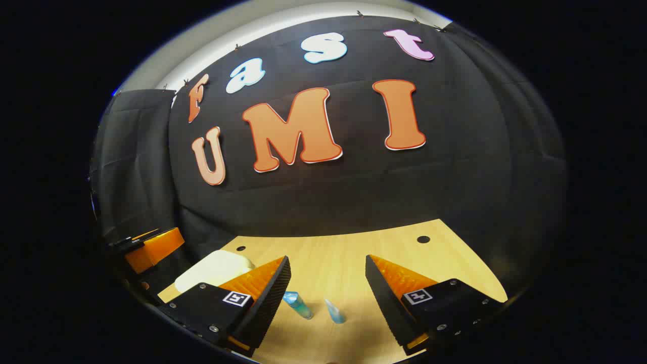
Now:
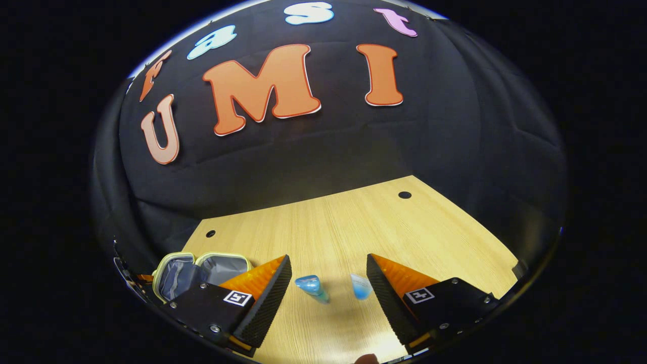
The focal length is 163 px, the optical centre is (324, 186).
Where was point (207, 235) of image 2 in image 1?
[237, 249]
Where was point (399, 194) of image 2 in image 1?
[418, 238]
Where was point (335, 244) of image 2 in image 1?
[337, 278]
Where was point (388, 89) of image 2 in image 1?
[408, 131]
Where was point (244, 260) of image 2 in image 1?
hidden
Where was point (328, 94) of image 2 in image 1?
[349, 139]
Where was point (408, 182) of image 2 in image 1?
[432, 226]
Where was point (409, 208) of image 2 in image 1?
[423, 252]
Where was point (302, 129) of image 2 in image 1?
[327, 172]
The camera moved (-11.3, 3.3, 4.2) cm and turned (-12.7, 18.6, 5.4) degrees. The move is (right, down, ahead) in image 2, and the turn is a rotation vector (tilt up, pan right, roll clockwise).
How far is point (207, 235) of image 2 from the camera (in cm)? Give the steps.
In image 1: (237, 249)
Lens distortion: too large to triangulate
Depth by eye ≈ 54.4 cm
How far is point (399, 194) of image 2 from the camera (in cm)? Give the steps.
In image 1: (418, 238)
Lens distortion: too large to triangulate
Depth by eye ≈ 57.2 cm
